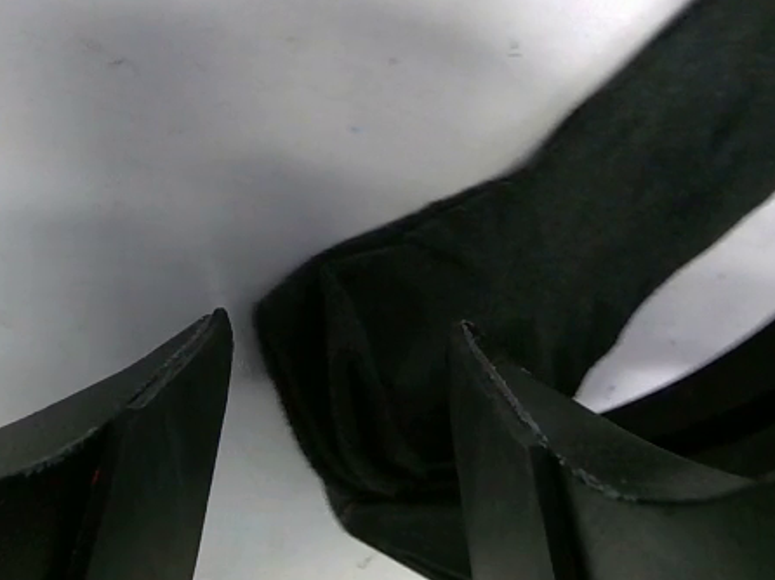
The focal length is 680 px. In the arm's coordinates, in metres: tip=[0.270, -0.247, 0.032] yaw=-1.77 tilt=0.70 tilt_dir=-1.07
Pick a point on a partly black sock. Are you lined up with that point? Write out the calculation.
Partly black sock: pixel (543, 256)
Where the gripper would land if lowered straight down: (299, 298)
Offset right in the picture: about 0.077 m
Offset up in the picture: about -0.006 m, after correcting for the viewing angle (in raw pixels, the point is above the landing spot)
Picture right, in the arm's axes = (cos(yaw), sin(yaw)) = (cos(-1.77), sin(-1.77)) = (-0.198, -0.980)
Picture up, in the arm's axes = (-sin(yaw), cos(yaw)) = (0.980, -0.198)
Move = offset right * picture right + offset up * picture up = 0.077 * (-0.198, -0.980) + (-0.006) * (0.980, -0.198) = (-0.021, -0.074) m
Target = tip + move = (0.270, -0.247) + (-0.021, -0.074) = (0.249, -0.321) m
Distance to move = sqrt((-0.021)^2 + (-0.074)^2) = 0.077 m
Lined up (within 0.02 m)? 0.077 >= 0.02, so no
